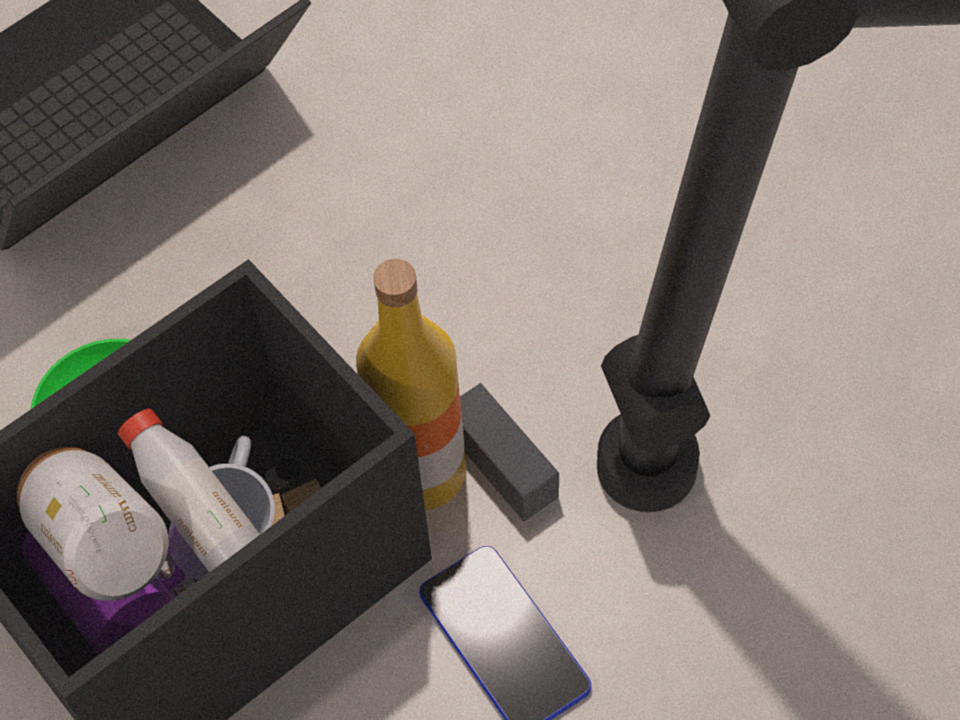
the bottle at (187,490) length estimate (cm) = 13
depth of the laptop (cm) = 171
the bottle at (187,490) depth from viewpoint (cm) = 127
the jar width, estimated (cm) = 7
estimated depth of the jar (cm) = 121
